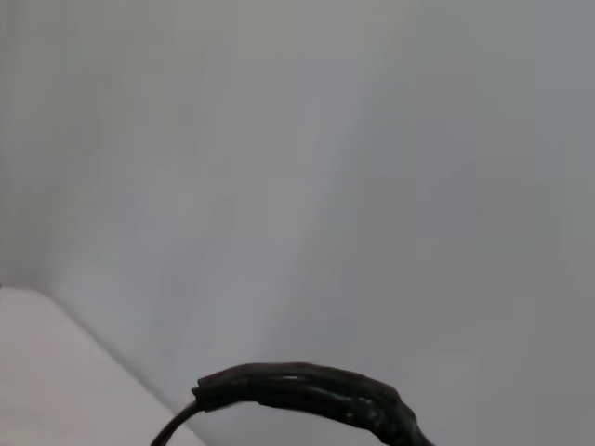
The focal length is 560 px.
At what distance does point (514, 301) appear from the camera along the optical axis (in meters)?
0.39

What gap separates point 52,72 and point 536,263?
70.6 centimetres

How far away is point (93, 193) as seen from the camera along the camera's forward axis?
2.307 feet

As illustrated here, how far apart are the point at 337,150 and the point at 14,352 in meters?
0.37

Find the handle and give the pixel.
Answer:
(307, 391)

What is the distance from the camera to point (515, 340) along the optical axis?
1.258 ft

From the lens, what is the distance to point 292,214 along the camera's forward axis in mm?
512

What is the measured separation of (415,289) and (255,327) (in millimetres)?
164

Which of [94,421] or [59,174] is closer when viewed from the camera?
[94,421]

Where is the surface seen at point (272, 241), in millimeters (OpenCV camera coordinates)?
(-29, 16, 522)

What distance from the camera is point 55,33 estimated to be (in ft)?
2.65

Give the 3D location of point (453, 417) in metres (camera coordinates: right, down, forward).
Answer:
(0.106, 0.137, 0.402)

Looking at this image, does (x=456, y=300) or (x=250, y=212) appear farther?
(x=250, y=212)

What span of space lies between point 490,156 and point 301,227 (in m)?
0.17

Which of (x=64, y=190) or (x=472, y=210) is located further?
(x=64, y=190)

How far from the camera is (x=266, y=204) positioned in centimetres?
53.3

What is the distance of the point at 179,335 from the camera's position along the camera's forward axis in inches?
22.78

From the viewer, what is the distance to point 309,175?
1.663 ft
